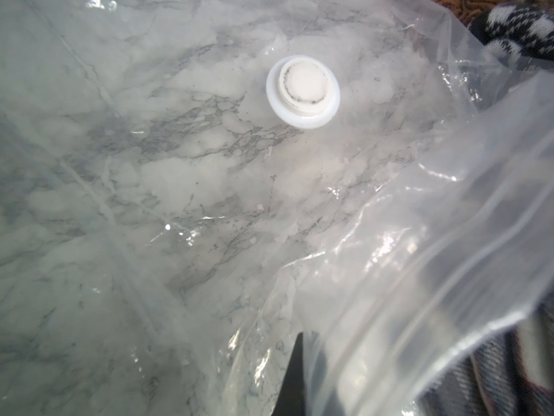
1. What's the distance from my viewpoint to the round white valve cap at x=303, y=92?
21.0 cm
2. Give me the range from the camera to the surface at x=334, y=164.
19.2 cm
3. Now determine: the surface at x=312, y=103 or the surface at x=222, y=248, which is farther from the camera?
the surface at x=312, y=103
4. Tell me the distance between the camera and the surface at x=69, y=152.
16.5 cm
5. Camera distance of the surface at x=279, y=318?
14.9 cm
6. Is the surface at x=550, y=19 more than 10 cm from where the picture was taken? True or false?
true
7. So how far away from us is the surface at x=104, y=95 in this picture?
18.2 cm
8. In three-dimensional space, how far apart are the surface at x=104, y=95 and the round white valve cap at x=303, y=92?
15.1 cm
